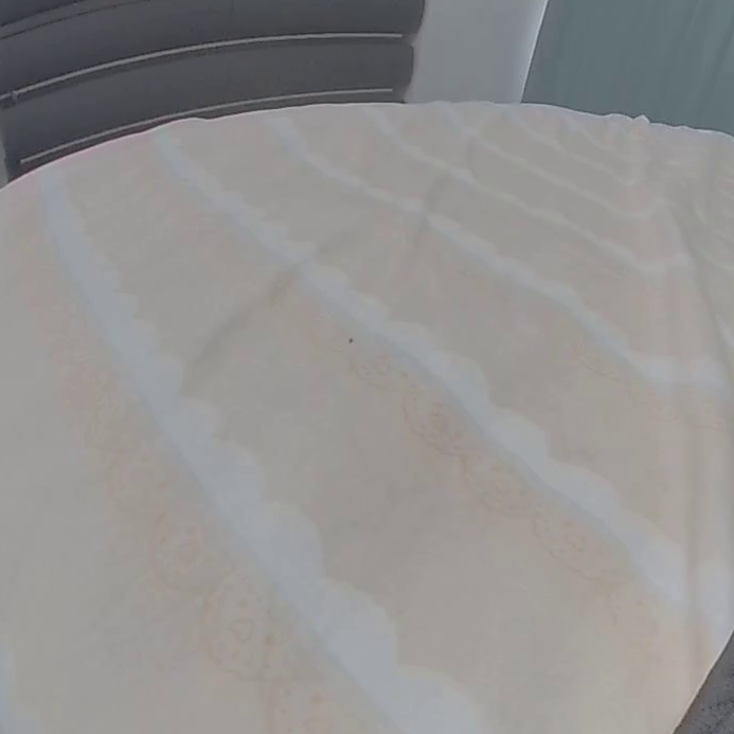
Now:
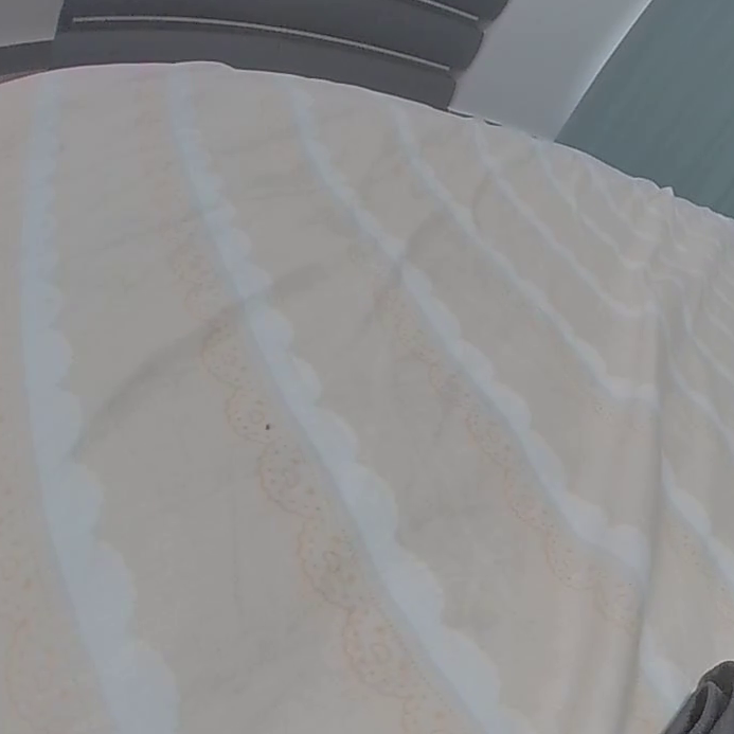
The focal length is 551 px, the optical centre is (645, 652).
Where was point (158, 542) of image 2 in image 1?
[276, 434]
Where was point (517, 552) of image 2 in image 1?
[604, 397]
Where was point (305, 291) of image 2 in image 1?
[348, 248]
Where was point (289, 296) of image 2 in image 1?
[335, 254]
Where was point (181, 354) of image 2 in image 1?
[256, 309]
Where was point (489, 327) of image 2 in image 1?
[520, 244]
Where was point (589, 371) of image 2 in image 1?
[622, 261]
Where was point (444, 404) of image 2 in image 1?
[501, 301]
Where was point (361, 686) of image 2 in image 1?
[490, 510]
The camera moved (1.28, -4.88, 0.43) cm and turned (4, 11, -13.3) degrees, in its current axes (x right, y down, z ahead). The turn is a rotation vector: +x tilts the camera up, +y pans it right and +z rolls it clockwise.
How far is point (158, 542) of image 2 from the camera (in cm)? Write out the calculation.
Match in image 1: (276, 434)
Lens distortion: too large to triangulate
Depth by eye ≈ 10.9 cm
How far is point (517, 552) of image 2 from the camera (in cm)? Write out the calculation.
Match in image 1: (604, 397)
Lens distortion: too large to triangulate
Depth by eye ≈ 18.1 cm
